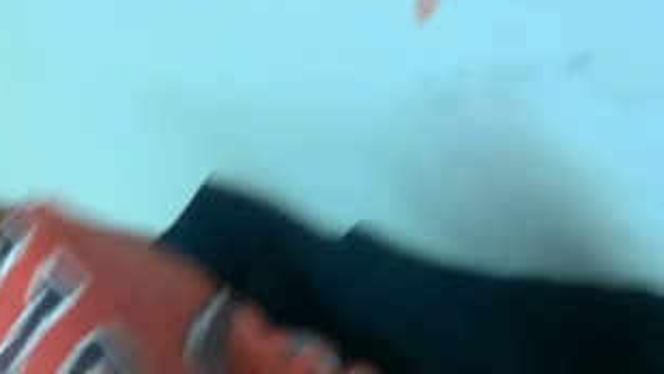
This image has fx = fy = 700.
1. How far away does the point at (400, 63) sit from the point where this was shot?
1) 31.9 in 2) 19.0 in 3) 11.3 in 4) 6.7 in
3) 11.3 in
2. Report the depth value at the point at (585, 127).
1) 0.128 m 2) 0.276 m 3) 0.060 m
2) 0.276 m
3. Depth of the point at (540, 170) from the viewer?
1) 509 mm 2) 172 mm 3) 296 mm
3) 296 mm
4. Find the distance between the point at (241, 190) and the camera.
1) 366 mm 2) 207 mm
1) 366 mm
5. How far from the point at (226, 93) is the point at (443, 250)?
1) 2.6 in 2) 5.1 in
2) 5.1 in
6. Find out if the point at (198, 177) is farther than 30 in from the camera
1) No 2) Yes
1) No
